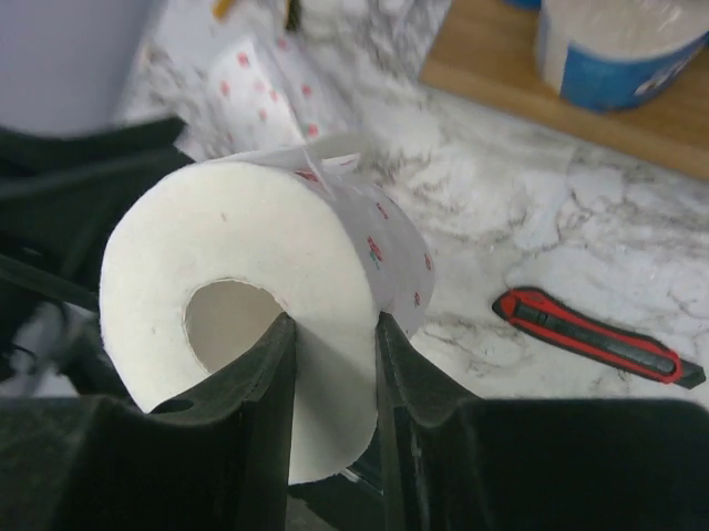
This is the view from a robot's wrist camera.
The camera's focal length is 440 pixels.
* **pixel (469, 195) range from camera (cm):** 40.2
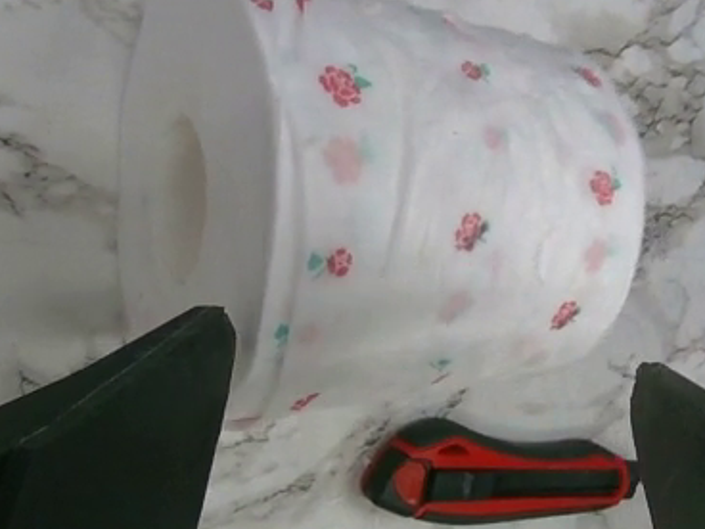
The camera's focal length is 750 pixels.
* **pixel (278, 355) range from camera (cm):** 15.3
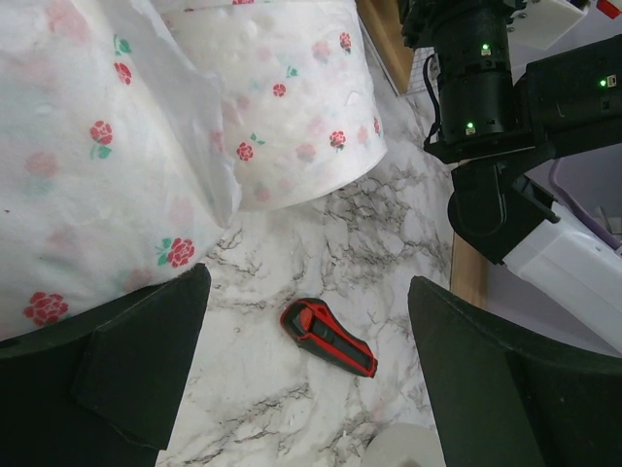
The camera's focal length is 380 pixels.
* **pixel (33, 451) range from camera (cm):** 6.7
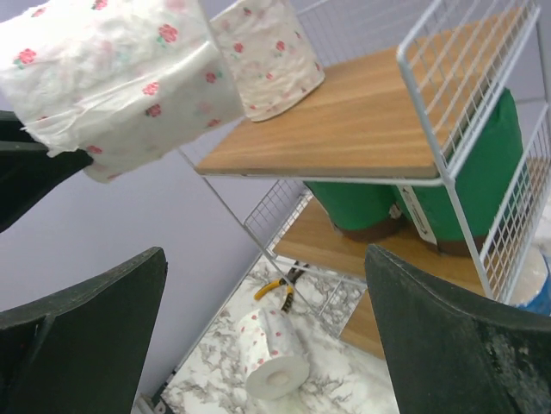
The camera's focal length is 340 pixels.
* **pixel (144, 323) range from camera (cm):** 12.3
